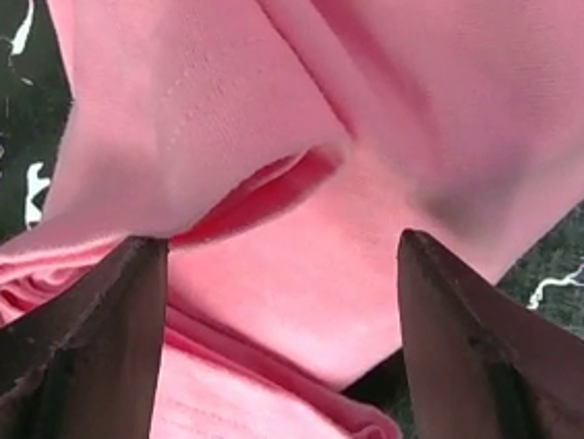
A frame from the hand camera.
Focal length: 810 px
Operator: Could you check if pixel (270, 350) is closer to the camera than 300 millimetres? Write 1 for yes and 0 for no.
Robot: 1
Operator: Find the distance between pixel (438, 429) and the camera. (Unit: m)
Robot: 0.116 metres from the camera.
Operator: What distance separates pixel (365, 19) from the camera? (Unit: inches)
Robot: About 5.7 inches from the camera.
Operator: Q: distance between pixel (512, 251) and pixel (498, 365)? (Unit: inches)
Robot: It comes to 2.8 inches.
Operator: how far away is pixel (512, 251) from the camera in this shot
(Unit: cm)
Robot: The depth is 15.4 centimetres.
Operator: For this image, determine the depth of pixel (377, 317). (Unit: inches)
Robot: About 7.3 inches from the camera.
